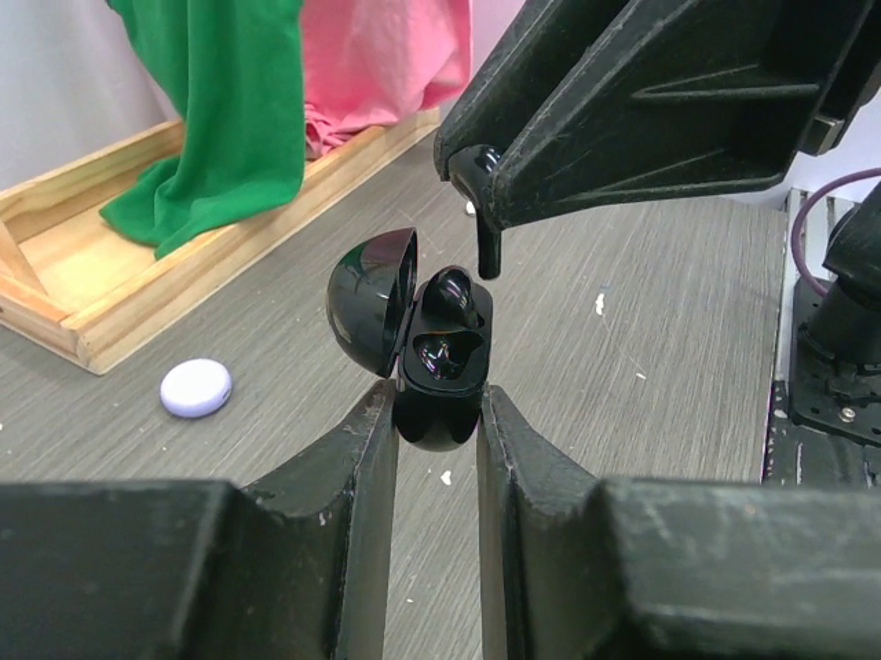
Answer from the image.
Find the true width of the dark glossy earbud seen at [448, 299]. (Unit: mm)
12 mm
